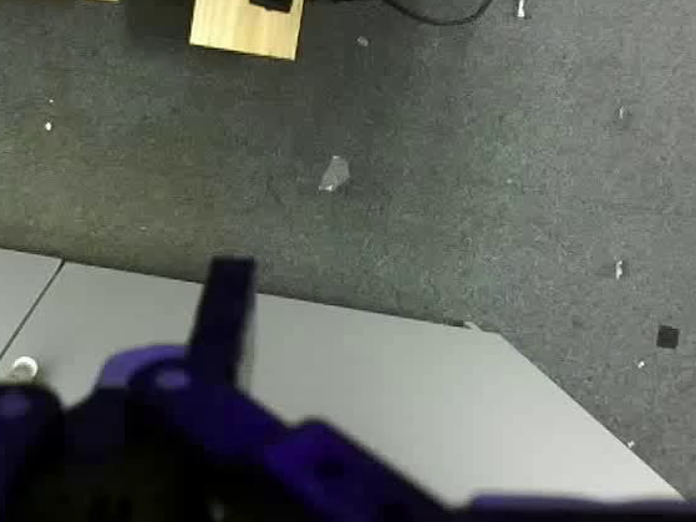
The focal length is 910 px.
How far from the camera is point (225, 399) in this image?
0.371 feet

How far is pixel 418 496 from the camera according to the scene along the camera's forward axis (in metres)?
0.089

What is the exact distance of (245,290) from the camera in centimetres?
14.4

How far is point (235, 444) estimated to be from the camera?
98 mm

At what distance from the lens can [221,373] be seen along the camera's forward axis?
0.122 meters

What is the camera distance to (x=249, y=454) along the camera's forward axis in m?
0.095
